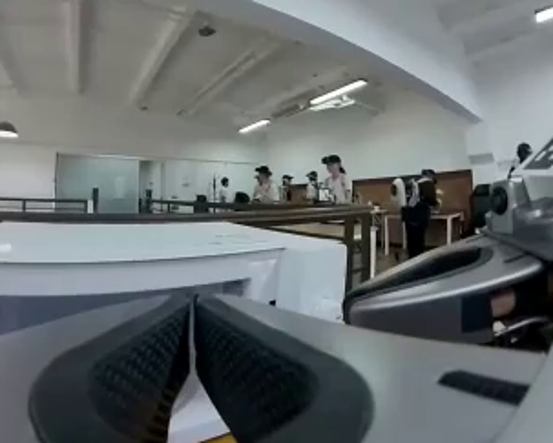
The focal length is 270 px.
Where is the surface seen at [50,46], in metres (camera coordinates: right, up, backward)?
(-3.134, 2.466, -2.517)

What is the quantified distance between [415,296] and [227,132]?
5079 mm

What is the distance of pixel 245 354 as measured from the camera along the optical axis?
0.085m

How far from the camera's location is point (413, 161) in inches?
183.48

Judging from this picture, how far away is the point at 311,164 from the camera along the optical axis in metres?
5.129

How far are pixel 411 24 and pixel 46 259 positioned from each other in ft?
11.550

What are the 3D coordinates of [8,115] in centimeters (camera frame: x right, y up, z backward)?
(-440.6, 163.4, -293.8)

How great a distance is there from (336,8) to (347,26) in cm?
15.7

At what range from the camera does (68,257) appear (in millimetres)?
193

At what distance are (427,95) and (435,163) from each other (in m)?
1.862

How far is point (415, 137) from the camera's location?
459.7 centimetres

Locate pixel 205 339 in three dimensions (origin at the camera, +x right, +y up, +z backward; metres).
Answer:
(-0.025, -0.047, -0.103)

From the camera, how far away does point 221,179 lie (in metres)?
4.819

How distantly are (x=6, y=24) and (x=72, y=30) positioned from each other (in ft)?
3.121

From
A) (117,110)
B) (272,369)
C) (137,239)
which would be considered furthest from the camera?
(117,110)

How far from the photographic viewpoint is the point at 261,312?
97 mm

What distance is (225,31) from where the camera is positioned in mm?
3054

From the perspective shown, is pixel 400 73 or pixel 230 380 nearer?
pixel 230 380

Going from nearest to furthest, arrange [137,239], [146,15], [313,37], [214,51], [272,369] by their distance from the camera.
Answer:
[272,369] → [137,239] → [313,37] → [146,15] → [214,51]

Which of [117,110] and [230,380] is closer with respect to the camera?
[230,380]

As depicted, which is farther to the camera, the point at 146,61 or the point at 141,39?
the point at 146,61

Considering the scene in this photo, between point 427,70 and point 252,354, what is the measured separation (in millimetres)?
3359

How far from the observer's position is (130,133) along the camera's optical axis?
4.234m
